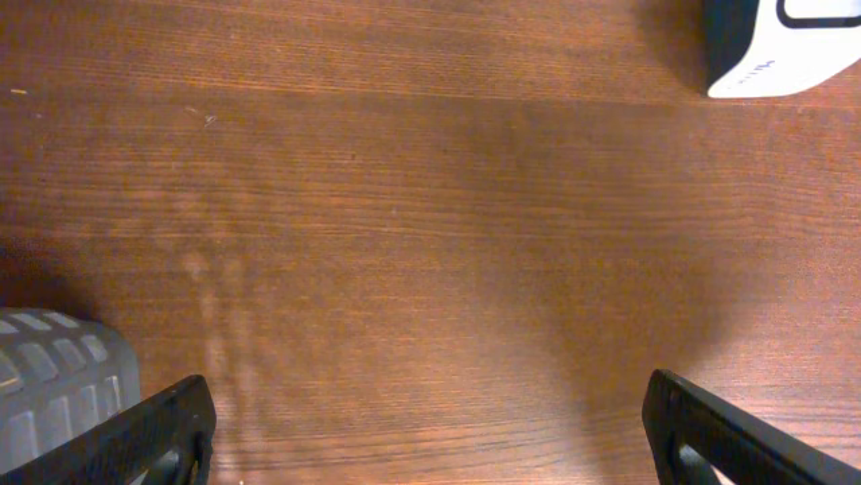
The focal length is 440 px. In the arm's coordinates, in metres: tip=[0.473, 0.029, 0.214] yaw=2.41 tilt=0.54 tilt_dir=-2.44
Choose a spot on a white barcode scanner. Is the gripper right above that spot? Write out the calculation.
White barcode scanner: pixel (784, 42)
Where the gripper would land: (404, 312)
Error right in the image ≈ 0.249 m
Error up in the image ≈ 0.184 m
Image right, in the arm's axes = (cos(yaw), sin(yaw)) = (cos(2.41), sin(2.41)) = (-0.744, 0.668)
Image up, in the arm's axes = (-sin(yaw), cos(yaw)) = (-0.668, -0.744)
Move = error right · image right + error up · image up = 0.249 · (-0.744, 0.668) + 0.184 · (-0.668, -0.744) = (-0.308, 0.029) m
Target = tip + move = (0.473, 0.029) + (-0.308, 0.029) = (0.165, 0.058) m
Distance to move = √((-0.308)² + 0.029²) = 0.309 m
Lined up (within 0.02 m)? 0.309 ≥ 0.02, so no
